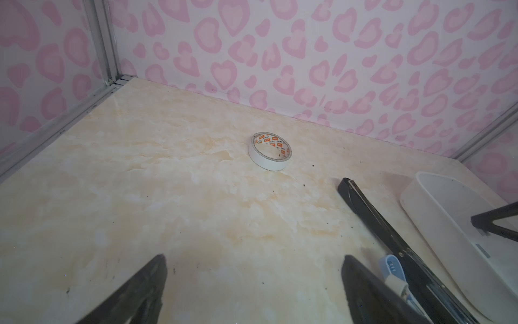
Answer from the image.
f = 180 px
Along the approach vector, what's the offset from the TCP to the tape roll at column 274, row 164?
A. 14 centimeters
B. 47 centimeters
C. 88 centimeters
D. 26 centimeters
D
How far to the side of the end effector does the tape roll at column 274, row 164 lie?
A. 5 centimeters right
B. 5 centimeters left
A
